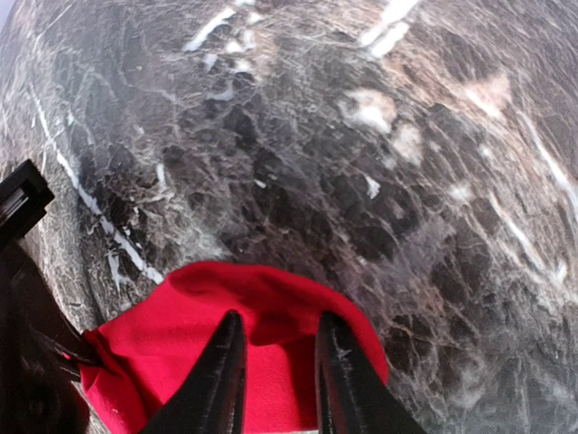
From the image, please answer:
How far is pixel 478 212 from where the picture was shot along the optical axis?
0.072 meters

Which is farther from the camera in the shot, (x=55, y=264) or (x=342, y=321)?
(x=55, y=264)

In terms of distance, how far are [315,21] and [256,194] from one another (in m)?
0.062

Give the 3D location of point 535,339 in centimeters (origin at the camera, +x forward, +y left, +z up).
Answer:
(6.5, -7.5, -3.6)

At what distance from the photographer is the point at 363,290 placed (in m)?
0.087

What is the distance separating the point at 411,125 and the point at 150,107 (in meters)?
0.103

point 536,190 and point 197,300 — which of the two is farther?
point 197,300

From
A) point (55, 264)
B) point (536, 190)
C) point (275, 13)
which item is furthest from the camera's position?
point (55, 264)

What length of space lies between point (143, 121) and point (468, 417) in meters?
0.168

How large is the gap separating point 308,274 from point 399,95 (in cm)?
6.0

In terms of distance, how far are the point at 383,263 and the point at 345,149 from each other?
3.5 cm

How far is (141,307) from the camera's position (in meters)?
0.122

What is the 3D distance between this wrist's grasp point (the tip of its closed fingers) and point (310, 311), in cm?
1.3

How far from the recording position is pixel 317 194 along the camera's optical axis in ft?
0.300

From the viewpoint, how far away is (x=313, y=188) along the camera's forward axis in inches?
3.62

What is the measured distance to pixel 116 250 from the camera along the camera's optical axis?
13.3cm

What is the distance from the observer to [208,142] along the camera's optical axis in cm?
10.7

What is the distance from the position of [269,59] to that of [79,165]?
12.1 cm

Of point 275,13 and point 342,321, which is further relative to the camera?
point 275,13

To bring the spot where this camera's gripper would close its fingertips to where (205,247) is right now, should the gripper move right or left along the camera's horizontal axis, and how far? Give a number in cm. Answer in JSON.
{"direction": "left", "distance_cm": 2.8}

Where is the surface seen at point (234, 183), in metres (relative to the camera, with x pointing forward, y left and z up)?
(0.103, 0.015, 0.012)

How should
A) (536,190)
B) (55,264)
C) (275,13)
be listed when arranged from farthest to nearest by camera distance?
(55,264) → (275,13) → (536,190)

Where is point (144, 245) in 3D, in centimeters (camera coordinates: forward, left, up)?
(12.4, 5.8, -1.2)

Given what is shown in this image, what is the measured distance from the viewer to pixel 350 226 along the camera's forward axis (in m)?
0.088

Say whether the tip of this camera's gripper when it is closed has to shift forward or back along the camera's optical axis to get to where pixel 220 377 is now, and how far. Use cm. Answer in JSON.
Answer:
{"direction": "back", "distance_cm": 2.8}

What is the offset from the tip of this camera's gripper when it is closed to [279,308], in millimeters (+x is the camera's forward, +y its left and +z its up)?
(14, 1, 1)

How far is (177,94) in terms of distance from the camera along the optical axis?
11.2 centimetres
